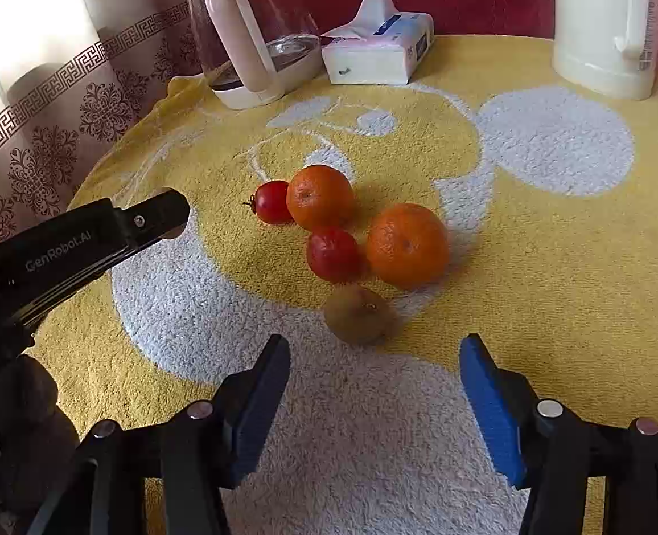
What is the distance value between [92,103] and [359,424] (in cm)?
74.5

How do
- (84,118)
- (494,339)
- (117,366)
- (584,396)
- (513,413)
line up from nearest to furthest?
(513,413)
(584,396)
(494,339)
(117,366)
(84,118)

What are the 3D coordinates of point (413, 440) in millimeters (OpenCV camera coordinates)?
(33, 71, 128)

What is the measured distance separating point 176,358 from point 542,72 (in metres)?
0.414

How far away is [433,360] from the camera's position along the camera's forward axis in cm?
14.6

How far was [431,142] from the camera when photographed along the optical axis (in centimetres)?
23.4

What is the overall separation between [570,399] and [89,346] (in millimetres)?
296

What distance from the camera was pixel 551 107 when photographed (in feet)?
0.755

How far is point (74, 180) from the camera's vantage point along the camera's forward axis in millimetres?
591

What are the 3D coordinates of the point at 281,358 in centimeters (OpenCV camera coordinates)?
(-1.6, 2.9, 11.0)

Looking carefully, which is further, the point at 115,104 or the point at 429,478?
the point at 115,104

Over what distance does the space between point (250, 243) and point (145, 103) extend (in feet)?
2.338

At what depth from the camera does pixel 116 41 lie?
0.560 metres

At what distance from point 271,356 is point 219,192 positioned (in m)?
0.206

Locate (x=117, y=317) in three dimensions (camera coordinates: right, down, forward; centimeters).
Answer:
(-15.6, 3.7, 22.2)

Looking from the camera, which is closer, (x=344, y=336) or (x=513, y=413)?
(x=513, y=413)

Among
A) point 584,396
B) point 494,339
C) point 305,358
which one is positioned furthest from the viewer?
point 305,358

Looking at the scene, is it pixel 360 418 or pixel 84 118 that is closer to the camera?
pixel 360 418

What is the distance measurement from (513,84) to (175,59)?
31.15 inches

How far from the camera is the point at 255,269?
0.212m

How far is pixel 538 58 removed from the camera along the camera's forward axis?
0.962ft

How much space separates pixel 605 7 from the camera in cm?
16.9

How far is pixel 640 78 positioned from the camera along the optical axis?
0.658 ft
